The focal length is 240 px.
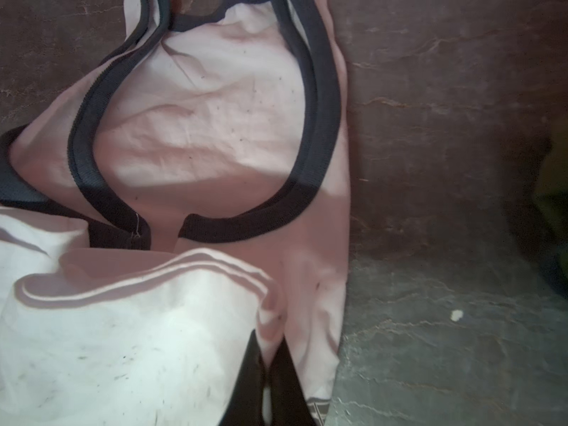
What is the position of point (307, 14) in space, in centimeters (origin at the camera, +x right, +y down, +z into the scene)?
(1.8, -14.8, 18.9)

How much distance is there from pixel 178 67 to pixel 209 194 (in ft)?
0.38

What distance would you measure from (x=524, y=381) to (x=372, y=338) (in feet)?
0.27

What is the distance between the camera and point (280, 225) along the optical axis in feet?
0.57

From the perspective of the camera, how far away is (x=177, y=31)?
0.697 feet

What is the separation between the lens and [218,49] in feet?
0.65

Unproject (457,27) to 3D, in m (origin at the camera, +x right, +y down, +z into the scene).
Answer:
(0.126, -0.127, 0.184)

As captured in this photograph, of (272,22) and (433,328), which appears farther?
(272,22)

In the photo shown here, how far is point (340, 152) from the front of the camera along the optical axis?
180mm

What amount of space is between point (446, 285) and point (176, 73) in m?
0.26

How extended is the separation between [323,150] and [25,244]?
0.628 feet

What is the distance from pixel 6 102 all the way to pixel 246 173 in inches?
13.14

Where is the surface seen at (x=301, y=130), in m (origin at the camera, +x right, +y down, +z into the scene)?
(0.013, -0.060, 0.186)

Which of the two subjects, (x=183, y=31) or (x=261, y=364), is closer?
(x=261, y=364)

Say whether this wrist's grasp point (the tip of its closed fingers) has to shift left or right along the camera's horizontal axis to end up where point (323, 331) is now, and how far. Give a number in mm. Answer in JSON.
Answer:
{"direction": "right", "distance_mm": 36}

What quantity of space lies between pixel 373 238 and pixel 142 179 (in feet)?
0.59

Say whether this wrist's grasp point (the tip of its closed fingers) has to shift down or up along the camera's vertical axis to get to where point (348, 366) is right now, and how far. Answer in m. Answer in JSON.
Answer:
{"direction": "down", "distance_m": 0.048}

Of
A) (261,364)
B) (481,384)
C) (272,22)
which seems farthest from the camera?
(272,22)

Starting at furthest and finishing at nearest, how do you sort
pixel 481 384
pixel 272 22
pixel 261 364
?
pixel 272 22 > pixel 481 384 > pixel 261 364

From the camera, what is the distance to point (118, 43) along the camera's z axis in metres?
0.24

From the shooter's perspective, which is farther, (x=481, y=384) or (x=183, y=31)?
(x=183, y=31)

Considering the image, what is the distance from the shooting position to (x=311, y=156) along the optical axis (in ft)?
0.58

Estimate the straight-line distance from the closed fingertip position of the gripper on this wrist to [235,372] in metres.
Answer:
0.04

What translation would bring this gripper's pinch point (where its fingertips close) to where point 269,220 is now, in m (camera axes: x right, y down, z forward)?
(-0.001, -0.044, 0.078)

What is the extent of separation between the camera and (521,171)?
0.17m

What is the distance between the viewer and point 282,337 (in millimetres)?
88

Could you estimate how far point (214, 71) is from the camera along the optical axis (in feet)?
0.65
